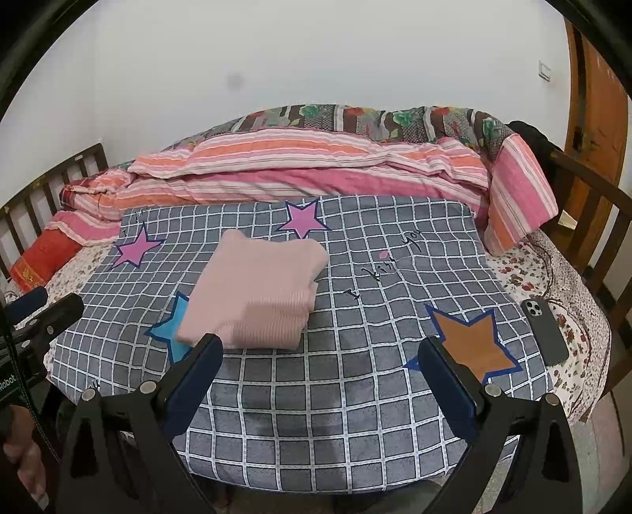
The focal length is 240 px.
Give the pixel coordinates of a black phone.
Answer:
(545, 330)

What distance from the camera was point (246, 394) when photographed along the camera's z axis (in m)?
0.27

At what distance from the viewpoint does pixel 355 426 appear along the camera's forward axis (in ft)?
0.81

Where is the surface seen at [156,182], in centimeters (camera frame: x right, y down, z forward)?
(-49.3, -26.1, 57.8)

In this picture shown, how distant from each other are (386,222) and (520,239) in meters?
0.33

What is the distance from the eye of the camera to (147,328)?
1.078ft

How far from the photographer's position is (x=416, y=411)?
0.25 m

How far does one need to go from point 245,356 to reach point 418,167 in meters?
0.55

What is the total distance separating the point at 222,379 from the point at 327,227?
1.282 ft

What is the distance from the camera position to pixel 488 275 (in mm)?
427

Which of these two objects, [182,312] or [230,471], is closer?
[230,471]

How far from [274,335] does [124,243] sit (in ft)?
1.98

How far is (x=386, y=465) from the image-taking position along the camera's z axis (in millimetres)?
214

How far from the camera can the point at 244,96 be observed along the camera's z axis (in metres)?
0.63

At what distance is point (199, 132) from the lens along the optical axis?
2.346 feet

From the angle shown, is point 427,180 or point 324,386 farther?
point 427,180

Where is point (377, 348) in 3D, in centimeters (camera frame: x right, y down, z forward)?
(7.5, 10.4, 30.5)

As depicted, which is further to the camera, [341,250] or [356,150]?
[356,150]
